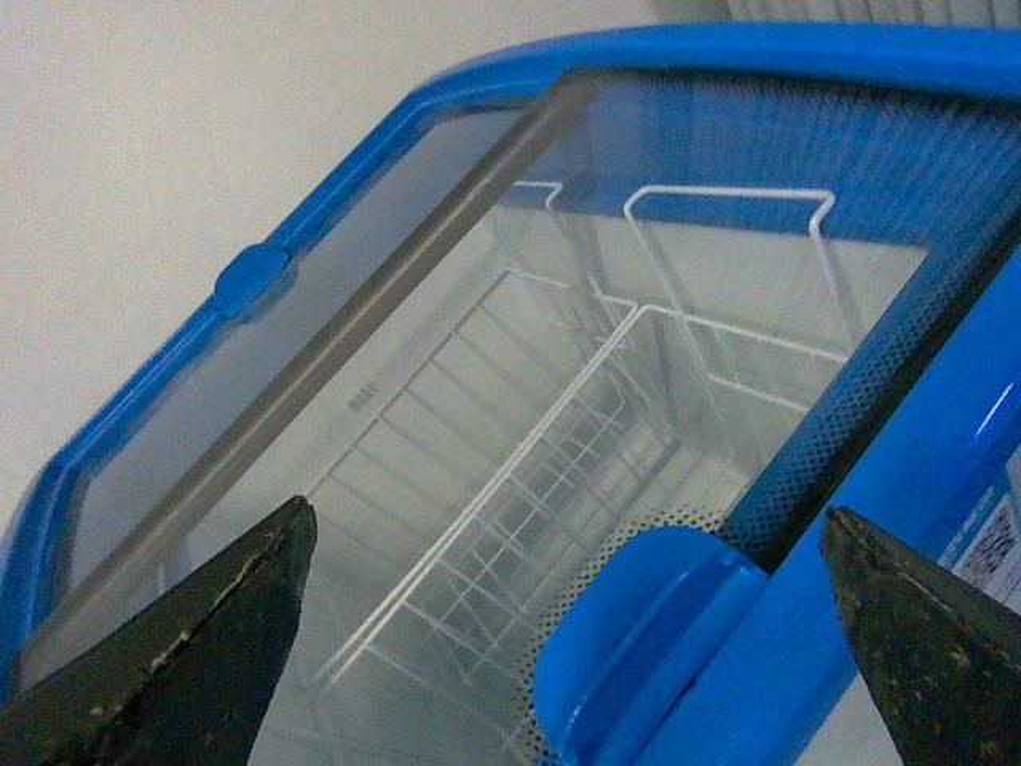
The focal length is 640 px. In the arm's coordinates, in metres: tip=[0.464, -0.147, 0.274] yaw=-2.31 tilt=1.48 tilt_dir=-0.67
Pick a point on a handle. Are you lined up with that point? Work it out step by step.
Handle: pixel (638, 640)
Where the gripper would land, going straight down: (788, 757)
Offset right in the picture ≈ -0.022 m
Offset up in the picture ≈ 0.027 m
Picture right, in the arm's axes = (cos(yaw), sin(yaw)) = (cos(-2.31), sin(-2.31)) = (-0.674, -0.739)
Picture up, in the arm's axes = (-sin(yaw), cos(yaw)) = (0.739, -0.674)
Move = offset right · picture right + offset up · picture up = -0.022 · (-0.674, -0.739) + 0.027 · (0.739, -0.674) = (0.035, -0.002) m
Target = tip + move = (0.464, -0.147) + (0.035, -0.002) = (0.499, -0.149) m
Distance to move = √(0.035² + (-0.002)²) = 0.035 m
Lined up (within 0.02 m)? 0.035 ≥ 0.02, so no
